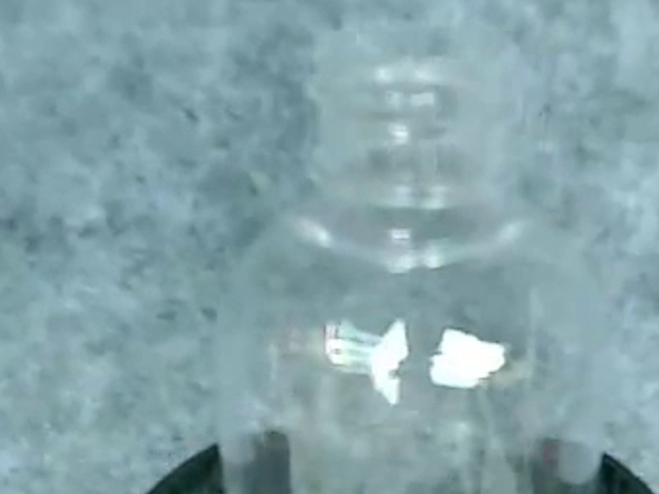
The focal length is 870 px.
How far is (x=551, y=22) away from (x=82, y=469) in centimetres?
9.0

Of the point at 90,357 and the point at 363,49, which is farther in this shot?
the point at 90,357

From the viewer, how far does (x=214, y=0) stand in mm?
99

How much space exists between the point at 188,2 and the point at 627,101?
0.163ft

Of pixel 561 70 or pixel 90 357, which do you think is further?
pixel 90 357

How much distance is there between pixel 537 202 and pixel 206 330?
4.6 centimetres

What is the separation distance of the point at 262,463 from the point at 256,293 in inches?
0.89

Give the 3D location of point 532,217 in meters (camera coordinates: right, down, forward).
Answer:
(0.023, -0.003, 0.099)

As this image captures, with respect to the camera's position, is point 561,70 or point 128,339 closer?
point 561,70

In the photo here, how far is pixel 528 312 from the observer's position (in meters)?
0.10

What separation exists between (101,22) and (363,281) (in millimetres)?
41

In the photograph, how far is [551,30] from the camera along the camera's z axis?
0.309 feet

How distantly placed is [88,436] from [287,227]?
0.05m

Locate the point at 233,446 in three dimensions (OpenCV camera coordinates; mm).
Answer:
(-13, 26, 116)

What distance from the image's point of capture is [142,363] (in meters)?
0.12

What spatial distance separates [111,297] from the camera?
0.383 feet

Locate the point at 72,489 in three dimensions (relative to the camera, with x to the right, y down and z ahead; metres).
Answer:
(-0.038, 0.036, 0.132)

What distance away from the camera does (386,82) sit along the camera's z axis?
0.10 m

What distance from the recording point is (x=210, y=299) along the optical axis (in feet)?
0.37

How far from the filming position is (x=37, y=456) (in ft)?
0.43

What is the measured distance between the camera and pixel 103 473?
0.427 feet
